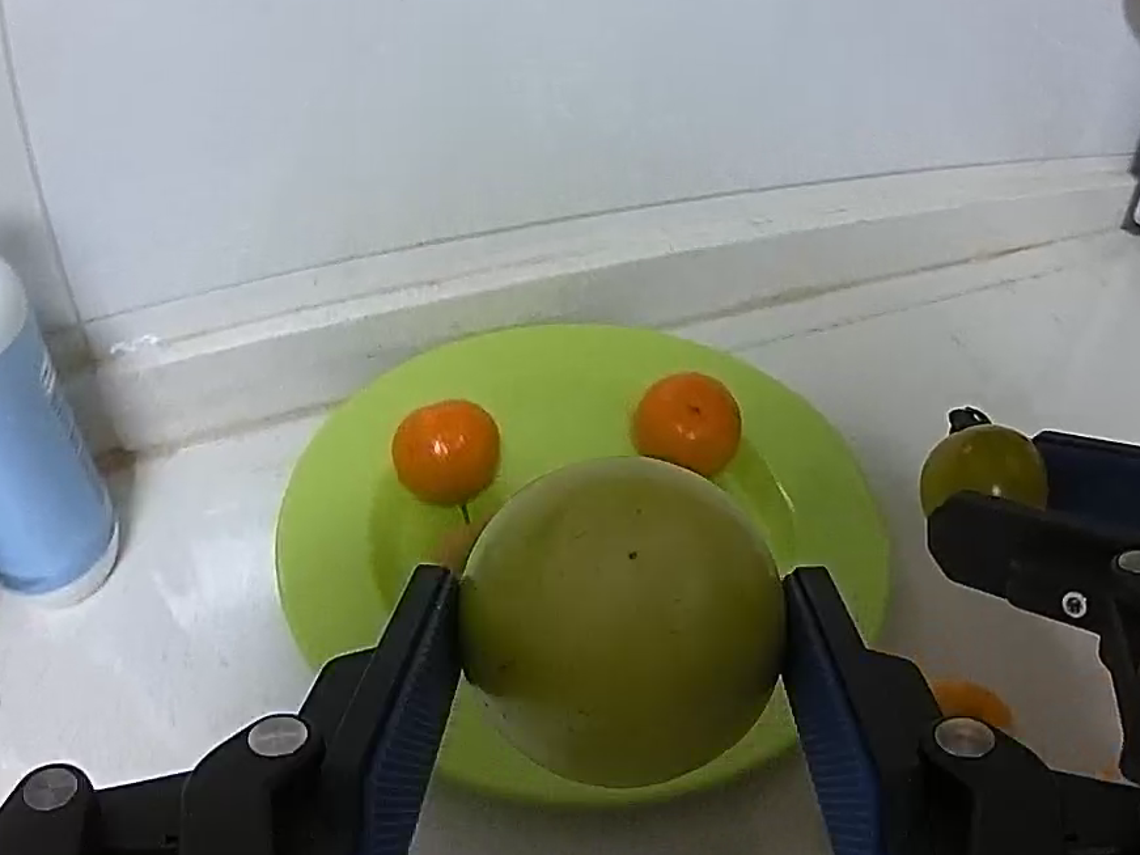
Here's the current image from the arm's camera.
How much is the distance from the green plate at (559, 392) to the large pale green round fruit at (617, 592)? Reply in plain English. The distance of the green plate at (559, 392) from the large pale green round fruit at (617, 592) is about 10.0 inches.
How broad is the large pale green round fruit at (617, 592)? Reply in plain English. The true width of the large pale green round fruit at (617, 592) is 1.7 inches.
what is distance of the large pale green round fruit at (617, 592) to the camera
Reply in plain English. The large pale green round fruit at (617, 592) sits 3.8 inches from the camera.
